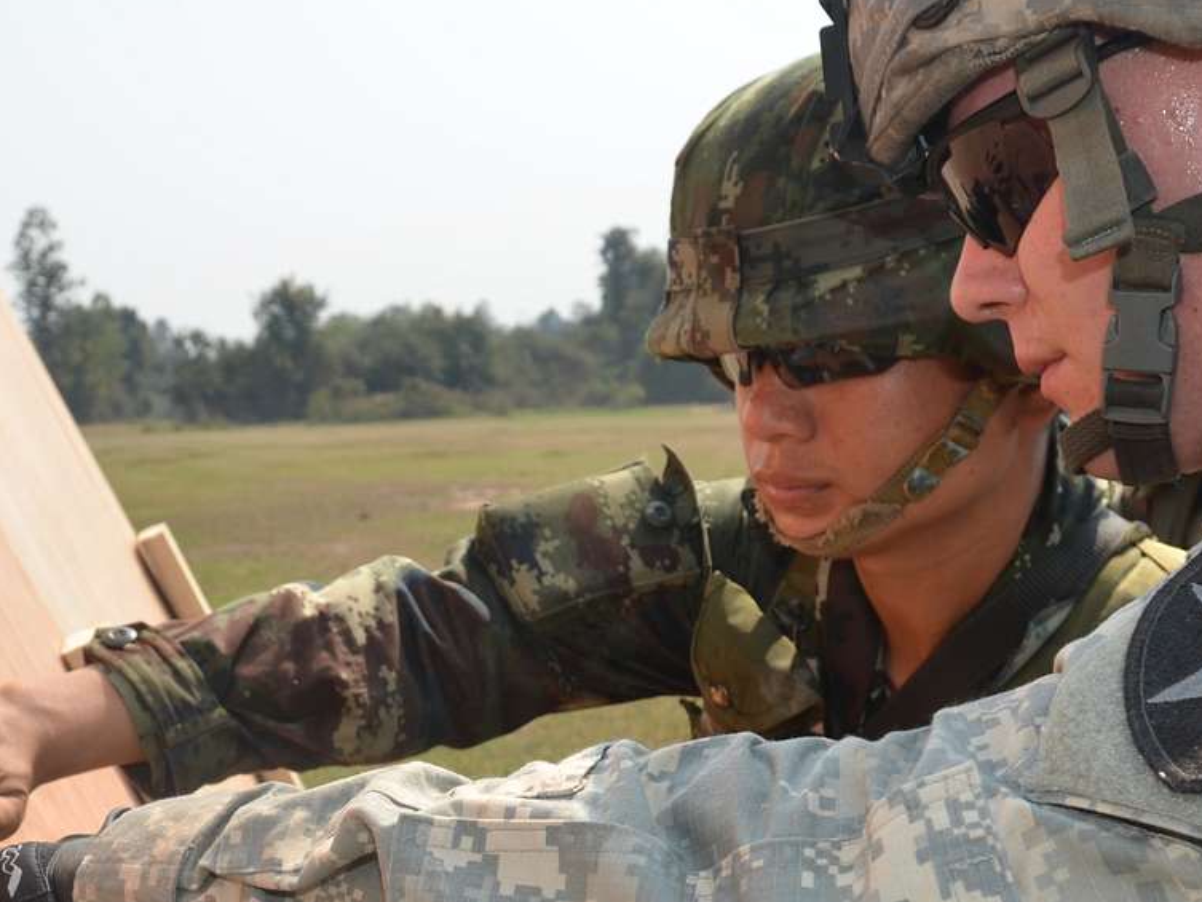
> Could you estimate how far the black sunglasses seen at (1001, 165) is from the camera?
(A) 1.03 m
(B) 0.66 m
A
